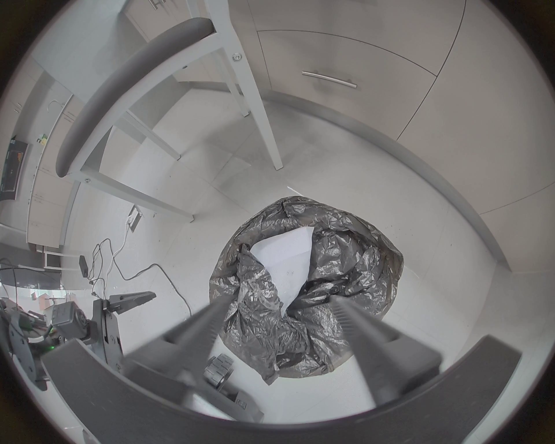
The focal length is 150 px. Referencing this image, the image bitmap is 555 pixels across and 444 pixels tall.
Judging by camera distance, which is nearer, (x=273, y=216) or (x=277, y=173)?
(x=273, y=216)

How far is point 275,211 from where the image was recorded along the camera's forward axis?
20.7 centimetres

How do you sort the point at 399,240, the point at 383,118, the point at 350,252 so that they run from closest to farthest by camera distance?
1. the point at 350,252
2. the point at 383,118
3. the point at 399,240

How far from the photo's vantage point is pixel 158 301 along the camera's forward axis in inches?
18.83

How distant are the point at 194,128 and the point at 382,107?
2.567 ft

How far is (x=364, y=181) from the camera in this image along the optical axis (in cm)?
43.2

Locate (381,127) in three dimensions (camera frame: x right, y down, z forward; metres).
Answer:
(0.292, -0.263, 0.325)

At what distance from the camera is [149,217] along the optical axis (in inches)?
22.14

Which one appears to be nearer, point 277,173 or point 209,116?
point 277,173

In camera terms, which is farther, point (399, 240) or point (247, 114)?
point (247, 114)

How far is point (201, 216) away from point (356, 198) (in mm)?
524

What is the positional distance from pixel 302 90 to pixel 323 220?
1.499 feet

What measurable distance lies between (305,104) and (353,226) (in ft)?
1.836

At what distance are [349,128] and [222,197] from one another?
1.724ft

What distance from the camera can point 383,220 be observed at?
0.399 meters

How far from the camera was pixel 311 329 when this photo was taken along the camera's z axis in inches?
6.02

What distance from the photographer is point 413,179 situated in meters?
0.403

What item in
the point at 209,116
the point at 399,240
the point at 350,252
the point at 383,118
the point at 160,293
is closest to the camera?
the point at 350,252

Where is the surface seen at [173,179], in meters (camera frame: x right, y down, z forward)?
(-0.463, -0.184, 0.572)

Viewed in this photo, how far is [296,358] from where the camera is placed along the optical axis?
0.492ft

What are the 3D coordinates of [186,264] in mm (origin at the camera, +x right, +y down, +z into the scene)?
(-328, 156, 479)

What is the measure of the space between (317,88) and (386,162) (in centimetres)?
33.1

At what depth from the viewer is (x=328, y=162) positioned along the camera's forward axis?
1.521ft
